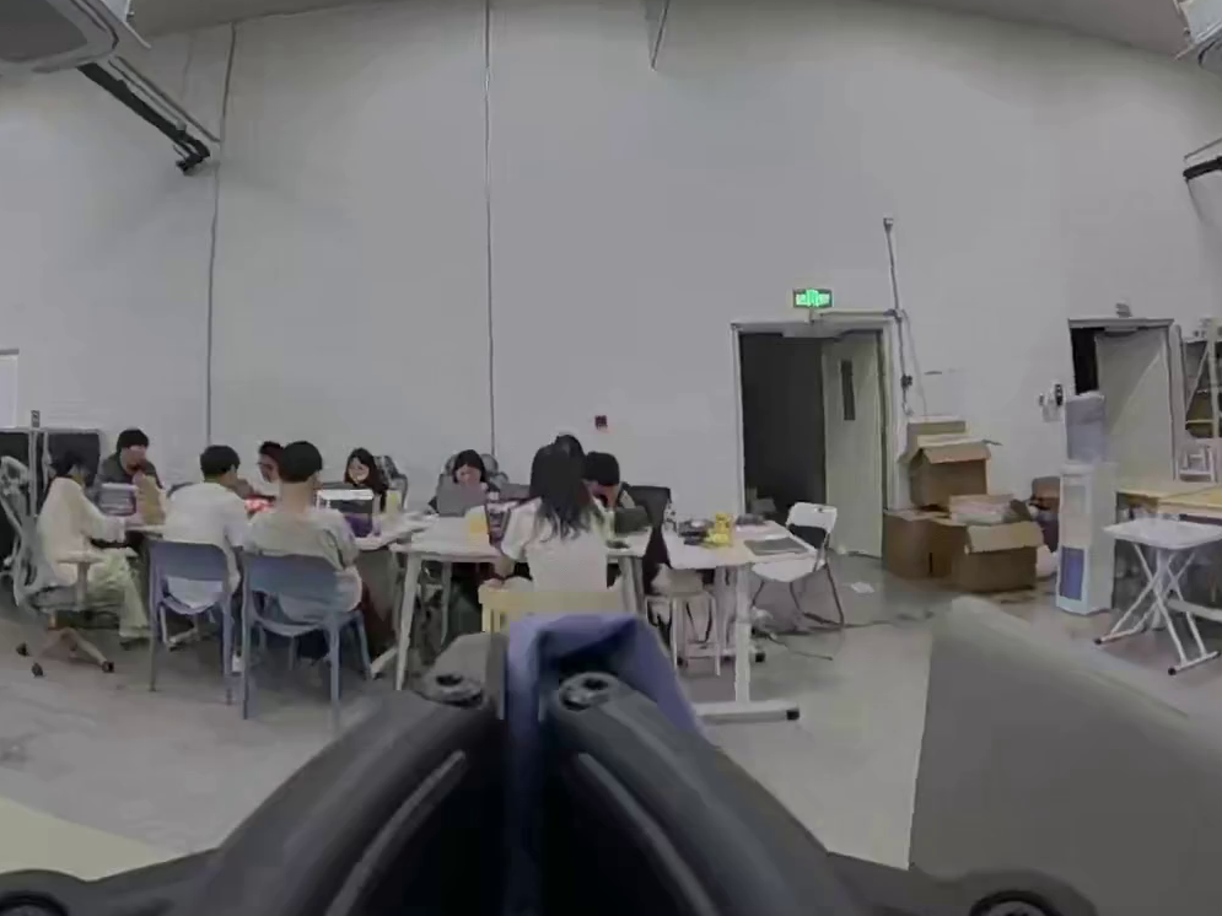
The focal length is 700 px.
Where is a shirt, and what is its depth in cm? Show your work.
Pixel: (572, 562)
Opposite edges: (501, 541), (606, 551)
Apparent size = √((606 - 501)² + (551 - 541)²) = 105 px
True size ≈ 40.6 cm
Distance = focal length × true size / apparent size = 700 × 40.6 / 105 = 270.7 cm
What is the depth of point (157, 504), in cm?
393.0
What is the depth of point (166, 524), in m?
3.084
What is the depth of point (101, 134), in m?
6.319
